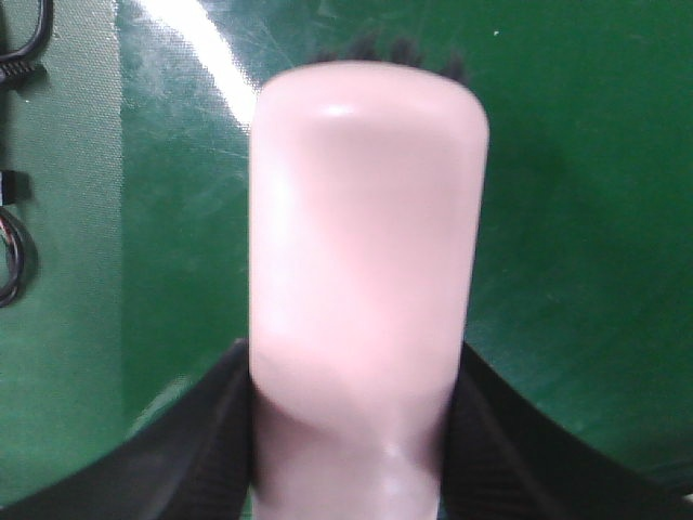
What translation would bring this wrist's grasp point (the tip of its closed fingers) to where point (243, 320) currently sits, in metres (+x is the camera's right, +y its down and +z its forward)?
(-0.045, 0.004, 0.117)

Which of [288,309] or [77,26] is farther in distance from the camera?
[77,26]

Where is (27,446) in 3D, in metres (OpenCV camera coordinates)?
(-0.156, 0.100, 0.265)

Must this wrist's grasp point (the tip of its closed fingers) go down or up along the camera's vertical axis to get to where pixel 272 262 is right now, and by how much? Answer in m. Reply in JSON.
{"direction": "up", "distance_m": 0.026}

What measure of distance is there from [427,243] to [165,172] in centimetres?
15.8

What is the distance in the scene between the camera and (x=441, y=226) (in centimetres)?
9.5

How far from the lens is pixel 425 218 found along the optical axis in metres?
0.094

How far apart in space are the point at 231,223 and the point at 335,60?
0.258 feet

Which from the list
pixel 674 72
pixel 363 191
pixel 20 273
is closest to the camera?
pixel 363 191

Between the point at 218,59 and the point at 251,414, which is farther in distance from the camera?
the point at 218,59

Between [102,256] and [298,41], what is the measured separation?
124mm

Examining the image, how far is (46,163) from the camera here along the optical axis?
0.740 ft

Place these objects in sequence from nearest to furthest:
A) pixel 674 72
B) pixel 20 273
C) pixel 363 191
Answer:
pixel 363 191 < pixel 674 72 < pixel 20 273

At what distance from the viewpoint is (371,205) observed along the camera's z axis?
0.091 m

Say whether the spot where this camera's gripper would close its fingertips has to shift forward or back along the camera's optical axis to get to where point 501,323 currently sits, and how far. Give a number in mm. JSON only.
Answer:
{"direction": "forward", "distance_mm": 110}

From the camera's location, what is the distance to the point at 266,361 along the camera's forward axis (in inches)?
4.11

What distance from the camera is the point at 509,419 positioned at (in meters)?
0.088

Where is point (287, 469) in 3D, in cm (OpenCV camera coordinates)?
(-1.1, 4.3, 10.2)

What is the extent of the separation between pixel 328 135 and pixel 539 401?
0.196 m

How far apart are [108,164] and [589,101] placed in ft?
0.630

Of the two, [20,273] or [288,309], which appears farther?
[20,273]

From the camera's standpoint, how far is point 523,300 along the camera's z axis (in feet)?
0.744

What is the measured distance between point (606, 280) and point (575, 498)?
0.178 meters

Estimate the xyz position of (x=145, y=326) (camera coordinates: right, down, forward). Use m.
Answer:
(-0.090, 0.037, 0.242)

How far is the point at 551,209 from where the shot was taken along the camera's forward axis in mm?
215

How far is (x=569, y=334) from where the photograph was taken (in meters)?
0.230

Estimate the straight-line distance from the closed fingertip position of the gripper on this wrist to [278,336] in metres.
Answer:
0.026
